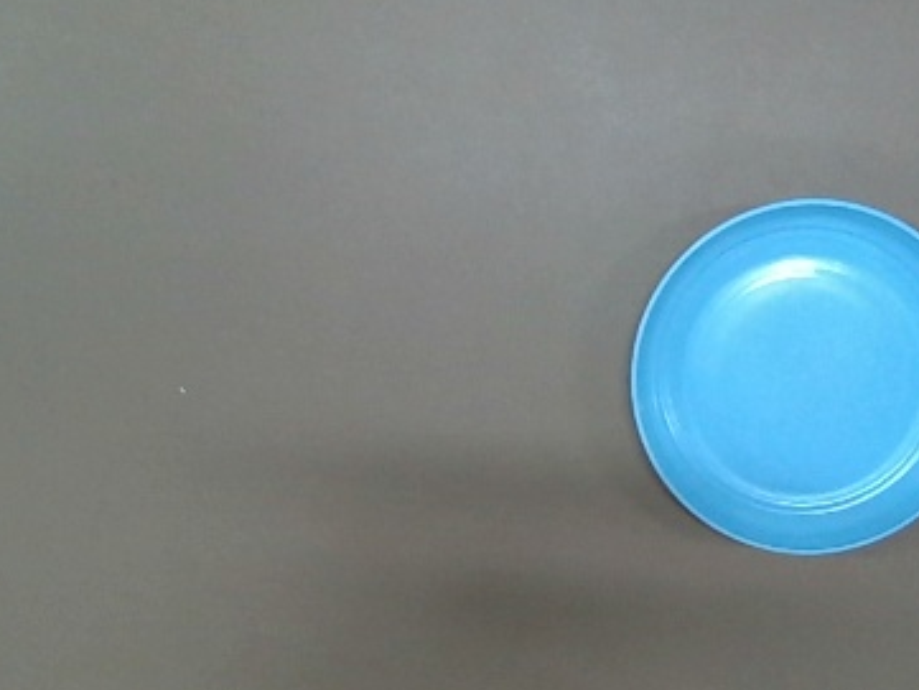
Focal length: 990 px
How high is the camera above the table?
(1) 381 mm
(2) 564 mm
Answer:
(2)
